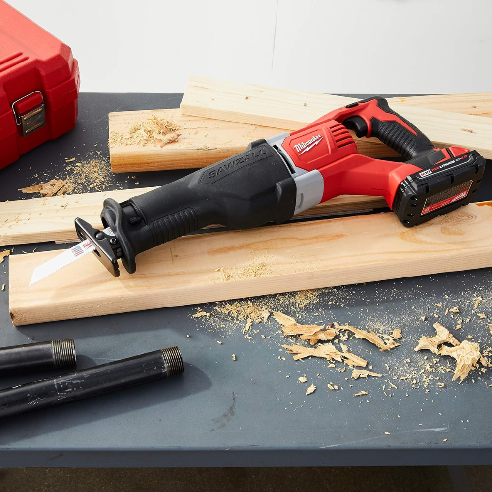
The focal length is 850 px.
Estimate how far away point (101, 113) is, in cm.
117.1
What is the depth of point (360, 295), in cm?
96.5
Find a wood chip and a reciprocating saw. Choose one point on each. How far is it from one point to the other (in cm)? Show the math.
Wood chip: pixel (326, 354), depth ~ 91.0 cm
Reciprocating saw: pixel (286, 186), depth ~ 94.9 cm
Gap across the image ~ 18.6 cm
Depth gap = 94.9 - 91.0 = 3.9 cm
Straight-line distance = sqrt(gap across the image**2 + depth gap**2) = sqrt(18.6**2 + 3.9**2) = 19.0 cm
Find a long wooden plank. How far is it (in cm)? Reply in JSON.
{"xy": [192, 142], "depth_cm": 108.3}
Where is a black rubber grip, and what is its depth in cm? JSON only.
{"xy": [205, 201], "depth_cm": 94.0}
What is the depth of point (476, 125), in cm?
111.6
